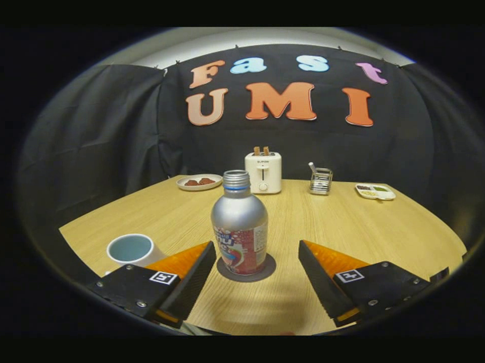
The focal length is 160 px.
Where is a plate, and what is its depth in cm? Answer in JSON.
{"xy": [205, 175], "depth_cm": 83.6}
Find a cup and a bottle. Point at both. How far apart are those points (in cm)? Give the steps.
Cup: pixel (132, 250), depth ≈ 16.7 cm
Bottle: pixel (239, 213), depth ≈ 17.3 cm
Gap across the image ≈ 17.7 cm
Depth gap = 17.3 − 16.7 = 0.6 cm
Distance = √(gap across the image² + depth gap²) = √(17.7² + 0.6²) = 17.7 cm
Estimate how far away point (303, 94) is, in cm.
69.7
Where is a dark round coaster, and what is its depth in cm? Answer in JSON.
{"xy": [271, 265], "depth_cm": 24.0}
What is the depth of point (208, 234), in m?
0.341
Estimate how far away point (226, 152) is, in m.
0.927
